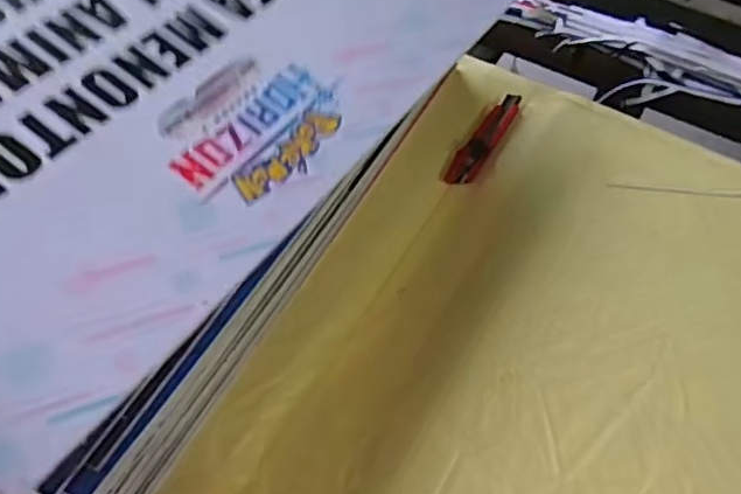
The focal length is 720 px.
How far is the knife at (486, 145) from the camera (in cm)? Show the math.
Edges: (520, 95), (450, 185)
Physical span parallel to the image plane ≈ 12.7 cm
Span in pixels = √((520 − 450)² + (185 − 95)²) = 114 px
Distance = focal length × physical span ÷ span in pixels = 720 × 12.7 ÷ 114 = 80.2 cm
